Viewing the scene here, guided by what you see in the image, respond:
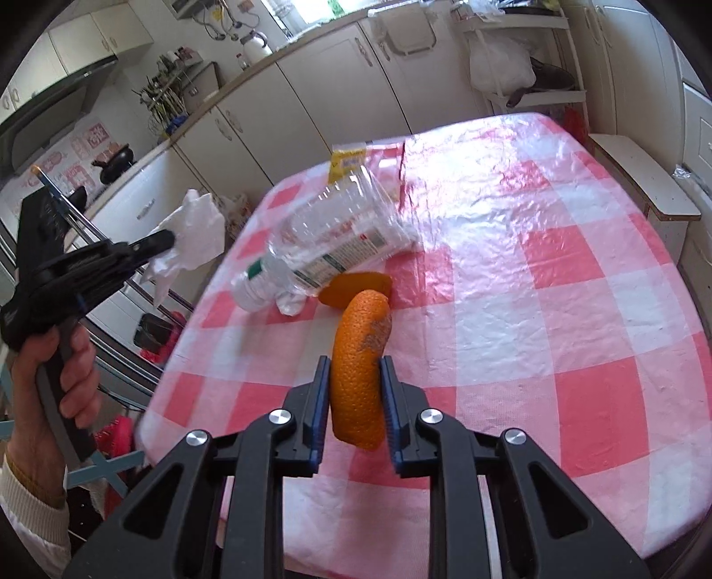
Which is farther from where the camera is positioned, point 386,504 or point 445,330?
point 445,330

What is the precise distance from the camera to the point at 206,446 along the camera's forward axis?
0.197 ft

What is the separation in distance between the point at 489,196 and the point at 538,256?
86 mm

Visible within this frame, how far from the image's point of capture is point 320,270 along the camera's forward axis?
20.1 cm

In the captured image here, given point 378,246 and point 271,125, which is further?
point 271,125

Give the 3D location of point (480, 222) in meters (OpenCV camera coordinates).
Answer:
(0.103, -0.063, 0.204)

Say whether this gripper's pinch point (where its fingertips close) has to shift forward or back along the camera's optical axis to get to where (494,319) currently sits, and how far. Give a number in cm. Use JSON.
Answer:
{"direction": "forward", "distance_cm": 2.1}

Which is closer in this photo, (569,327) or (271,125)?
(569,327)

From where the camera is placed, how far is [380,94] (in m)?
0.863

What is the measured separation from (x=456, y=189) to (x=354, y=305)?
187mm

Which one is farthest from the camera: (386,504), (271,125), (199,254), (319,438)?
(271,125)

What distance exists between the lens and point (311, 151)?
112.4cm

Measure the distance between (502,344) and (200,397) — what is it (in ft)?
0.823

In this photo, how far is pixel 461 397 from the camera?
0.131 meters

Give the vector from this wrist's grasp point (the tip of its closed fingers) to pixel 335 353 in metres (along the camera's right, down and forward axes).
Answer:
(-0.010, -0.013, -0.013)

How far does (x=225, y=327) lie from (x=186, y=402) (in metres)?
0.092

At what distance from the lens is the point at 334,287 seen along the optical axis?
0.660 ft

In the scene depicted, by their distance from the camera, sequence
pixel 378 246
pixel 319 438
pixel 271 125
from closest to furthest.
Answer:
1. pixel 319 438
2. pixel 378 246
3. pixel 271 125

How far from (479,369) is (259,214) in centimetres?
41.3

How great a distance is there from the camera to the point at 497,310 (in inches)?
6.01

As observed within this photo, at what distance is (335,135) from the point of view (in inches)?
41.18

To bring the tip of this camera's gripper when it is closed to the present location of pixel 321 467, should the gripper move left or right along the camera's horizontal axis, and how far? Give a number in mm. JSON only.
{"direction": "left", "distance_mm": 21}

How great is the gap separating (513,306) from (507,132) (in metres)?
0.278

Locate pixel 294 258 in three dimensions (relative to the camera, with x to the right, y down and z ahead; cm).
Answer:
(-4.6, -3.0, 19.9)

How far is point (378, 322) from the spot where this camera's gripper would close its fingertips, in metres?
0.027

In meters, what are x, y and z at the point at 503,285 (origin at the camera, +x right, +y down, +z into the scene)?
(0.097, -0.009, 0.161)

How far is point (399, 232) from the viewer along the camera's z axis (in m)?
0.192
